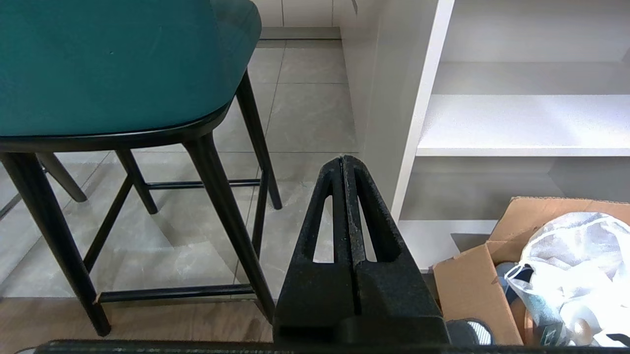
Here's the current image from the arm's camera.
Input: Of the point at (554,288) and the point at (370,21), which is a longer way from the camera?
Output: point at (370,21)
Input: Of the point at (141,244) and the point at (207,316), which is a longer way from the camera?
Output: point at (141,244)
Input: Checking: how far is the point at (54,290) from the point at (207,316) (millimetres)? Leave out the unit.
Output: 425
Input: Need depth of the point at (54,290) from the camera. Report lengths in millimetres. Leave out the unit.
Output: 810
Input: Camera-to-point at (26,294) range (millimetres)? Leave out the unit.
Output: 800
